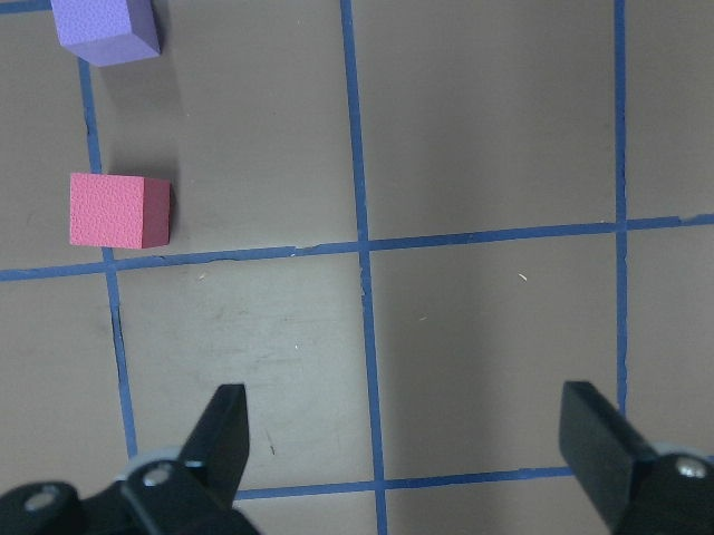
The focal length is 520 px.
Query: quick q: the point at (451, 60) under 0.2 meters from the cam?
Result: no
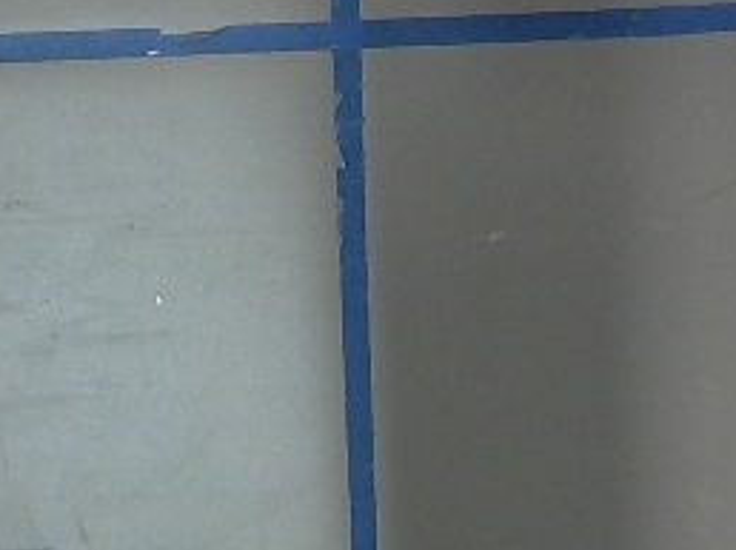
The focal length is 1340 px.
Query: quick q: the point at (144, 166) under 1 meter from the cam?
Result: yes
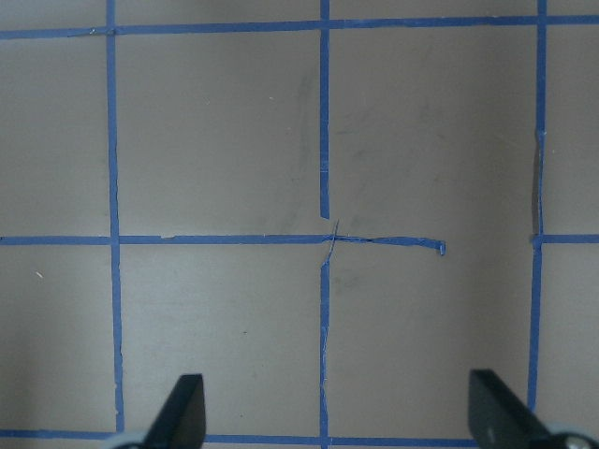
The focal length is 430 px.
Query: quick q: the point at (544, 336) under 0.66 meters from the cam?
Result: yes
